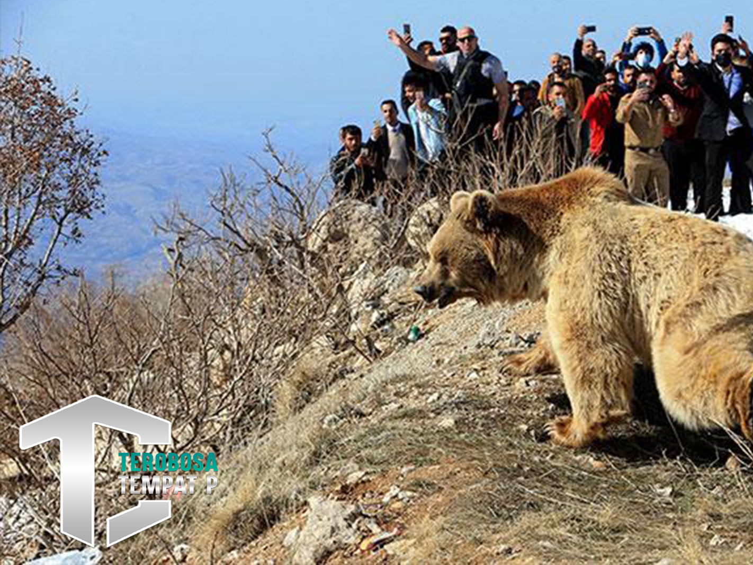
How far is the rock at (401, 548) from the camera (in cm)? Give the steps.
Edge pixels: (383, 548), (416, 541)
Physical size ~ 16.9 cm
Apparent size = sqrt((416 - 383)**2 + (548 - 541)**2) = 34 px
Focal length ~ 1120 px
Distance from the camera = focal length * physical size / apparent size = 1120 * 16.9 / 34 = 556.7 cm
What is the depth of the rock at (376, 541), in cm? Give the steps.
Edge pixels: (359, 548), (397, 531)
Physical size ~ 21.8 cm
Apparent size = sqrt((397 - 359)**2 + (548 - 531)**2) = 42 px
Distance from the camera = focal length * physical size / apparent size = 1120 * 21.8 / 42 = 581.3 cm
